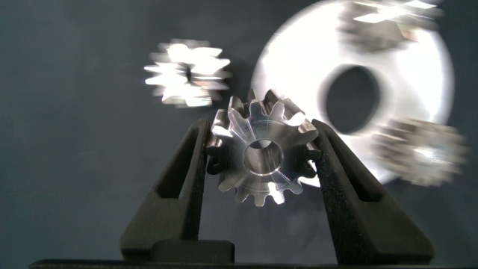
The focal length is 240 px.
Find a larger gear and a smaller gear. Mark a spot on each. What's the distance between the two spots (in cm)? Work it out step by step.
Larger gear: pixel (261, 149), depth: about 11.6 cm
Smaller gear: pixel (420, 149), depth: about 15.9 cm
Offset across the image: about 10.9 cm
Depth offset = 15.9 - 11.6 = 4.3 cm
Distance = sqrt(offset across the image^2 + depth offset^2) = sqrt(10.9^2 + 4.3^2) = 11.7 cm
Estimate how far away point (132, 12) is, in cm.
16.3
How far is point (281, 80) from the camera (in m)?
0.172
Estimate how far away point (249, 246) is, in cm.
20.5
